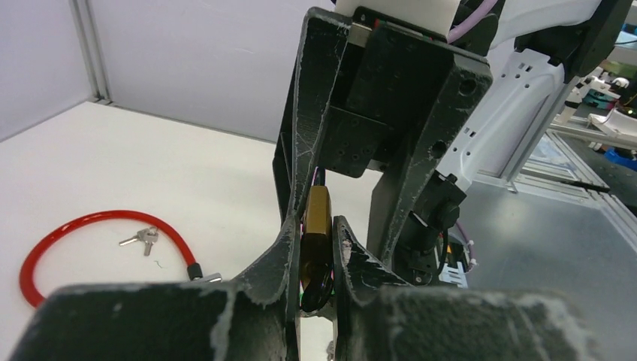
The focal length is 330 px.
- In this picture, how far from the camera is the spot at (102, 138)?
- roughly 638 mm
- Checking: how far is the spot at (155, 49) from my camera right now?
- roughly 733 mm
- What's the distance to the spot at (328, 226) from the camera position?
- roughly 124 mm
